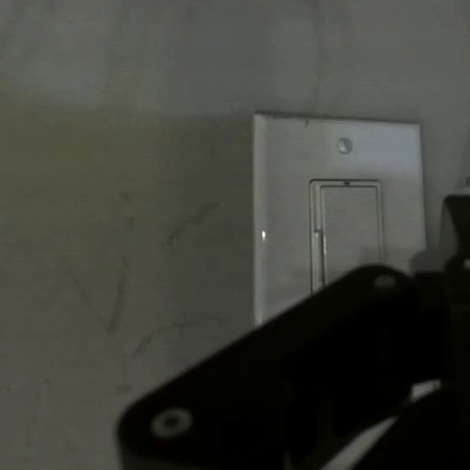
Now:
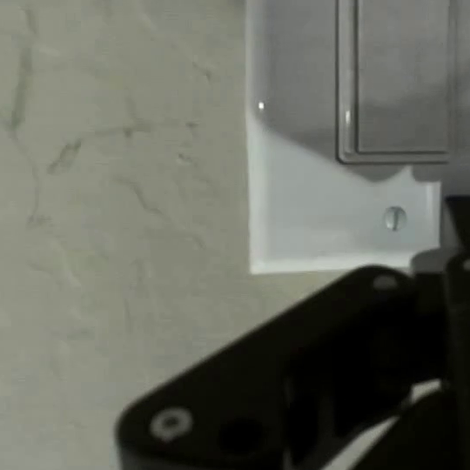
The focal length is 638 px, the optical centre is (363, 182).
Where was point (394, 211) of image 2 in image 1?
hidden
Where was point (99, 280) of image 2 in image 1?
hidden
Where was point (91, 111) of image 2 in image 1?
[159, 316]
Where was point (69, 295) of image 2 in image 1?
hidden
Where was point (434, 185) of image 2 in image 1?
hidden
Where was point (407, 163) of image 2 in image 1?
hidden
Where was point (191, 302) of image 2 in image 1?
hidden
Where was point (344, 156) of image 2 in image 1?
hidden
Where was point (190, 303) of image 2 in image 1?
hidden
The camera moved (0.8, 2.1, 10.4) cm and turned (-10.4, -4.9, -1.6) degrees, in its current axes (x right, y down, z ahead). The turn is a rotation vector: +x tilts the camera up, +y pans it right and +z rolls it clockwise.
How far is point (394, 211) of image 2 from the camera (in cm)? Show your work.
Same point in image 1: hidden, so can't triangulate
Depth ≈ 17.8 cm
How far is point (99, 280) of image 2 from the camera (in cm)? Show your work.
Same point in image 1: hidden, so can't triangulate
Depth ≈ 15.8 cm
